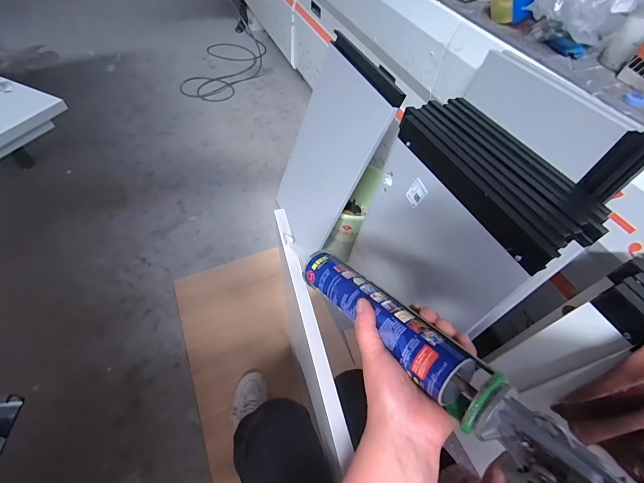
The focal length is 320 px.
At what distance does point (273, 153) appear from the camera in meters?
1.720

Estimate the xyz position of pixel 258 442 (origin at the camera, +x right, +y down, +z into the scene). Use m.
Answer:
(-0.097, 0.306, 0.493)

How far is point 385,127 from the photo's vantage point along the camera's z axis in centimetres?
88.1

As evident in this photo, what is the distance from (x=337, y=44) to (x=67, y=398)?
1358 millimetres

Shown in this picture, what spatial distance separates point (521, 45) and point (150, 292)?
1305 mm

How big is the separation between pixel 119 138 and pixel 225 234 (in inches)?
38.38

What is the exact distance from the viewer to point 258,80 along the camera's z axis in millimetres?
2190

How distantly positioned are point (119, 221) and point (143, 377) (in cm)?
70.2

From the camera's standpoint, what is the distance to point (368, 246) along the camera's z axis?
3.078 feet

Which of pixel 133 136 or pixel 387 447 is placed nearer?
pixel 387 447

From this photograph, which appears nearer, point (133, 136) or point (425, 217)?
point (425, 217)

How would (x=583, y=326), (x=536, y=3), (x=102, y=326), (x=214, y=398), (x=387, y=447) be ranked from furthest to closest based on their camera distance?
(x=102, y=326) → (x=214, y=398) → (x=536, y=3) → (x=583, y=326) → (x=387, y=447)

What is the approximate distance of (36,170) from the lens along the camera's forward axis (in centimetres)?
157.5

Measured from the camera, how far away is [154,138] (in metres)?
1.789

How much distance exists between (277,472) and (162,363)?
0.734 meters

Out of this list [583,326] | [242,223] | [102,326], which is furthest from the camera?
[242,223]

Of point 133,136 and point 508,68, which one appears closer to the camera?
point 508,68

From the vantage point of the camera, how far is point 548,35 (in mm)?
709

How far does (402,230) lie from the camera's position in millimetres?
777

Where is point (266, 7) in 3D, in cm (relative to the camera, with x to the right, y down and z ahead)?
(-34.0, -143.8, 198.6)

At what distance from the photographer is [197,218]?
1434mm

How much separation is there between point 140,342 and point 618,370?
120.6 cm

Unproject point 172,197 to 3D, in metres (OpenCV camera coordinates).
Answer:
(-0.688, -0.202, 1.491)
